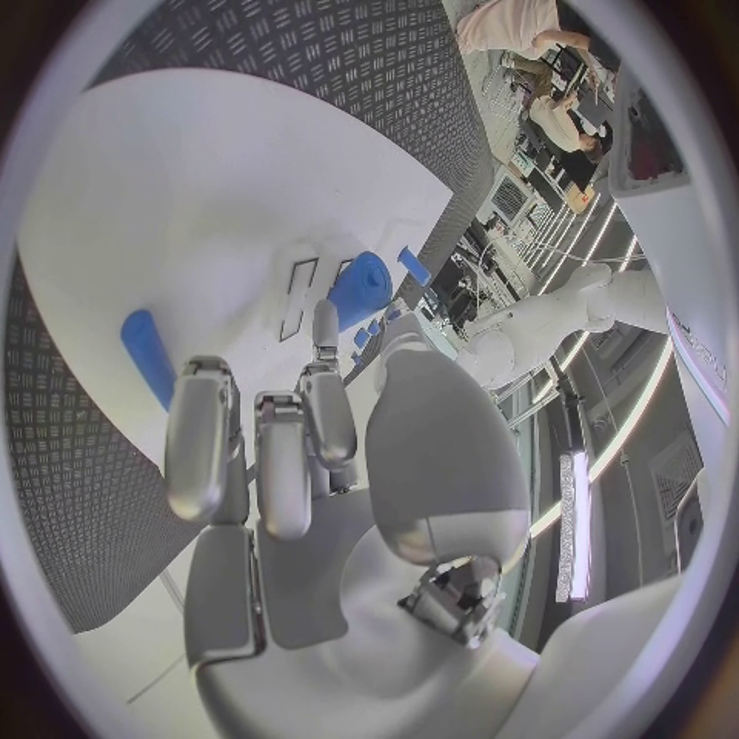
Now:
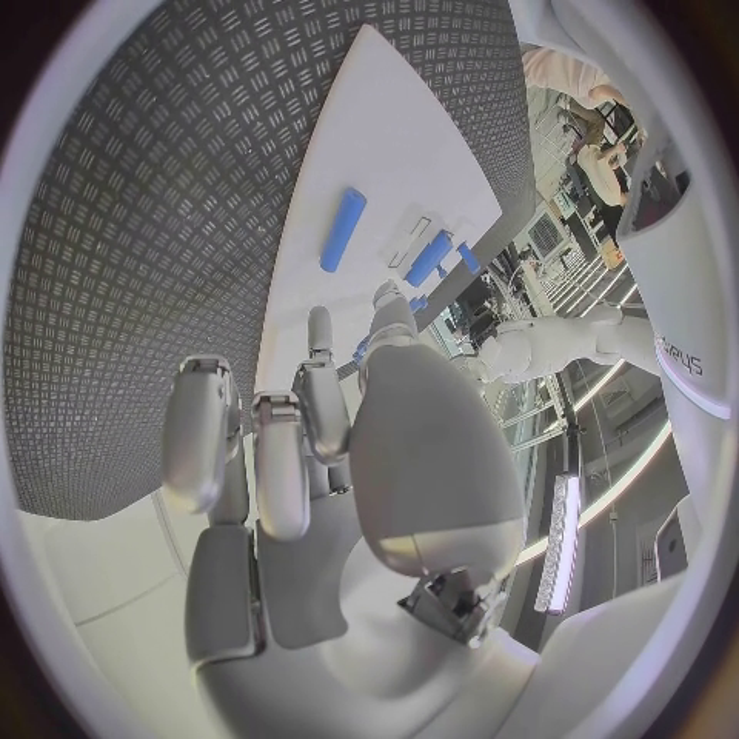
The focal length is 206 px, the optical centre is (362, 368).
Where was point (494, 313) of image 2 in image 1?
[471, 291]
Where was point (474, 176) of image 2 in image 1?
[388, 158]
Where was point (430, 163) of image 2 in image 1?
[276, 179]
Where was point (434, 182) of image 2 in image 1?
[306, 200]
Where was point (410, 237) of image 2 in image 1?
[294, 298]
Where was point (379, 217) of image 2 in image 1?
[227, 301]
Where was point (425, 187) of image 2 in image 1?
[289, 216]
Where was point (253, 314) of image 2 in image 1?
[142, 462]
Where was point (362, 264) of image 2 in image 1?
[244, 354]
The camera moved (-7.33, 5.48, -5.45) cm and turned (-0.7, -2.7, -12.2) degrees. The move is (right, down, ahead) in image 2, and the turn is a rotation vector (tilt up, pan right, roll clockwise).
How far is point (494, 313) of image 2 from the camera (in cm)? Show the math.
Match in image 1: (471, 291)
Lens distortion: too large to triangulate
Estimated depth ≈ 155.5 cm
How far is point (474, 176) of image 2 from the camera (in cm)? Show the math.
Match in image 1: (388, 158)
Lens distortion: too large to triangulate
Estimated depth ≈ 16.6 cm
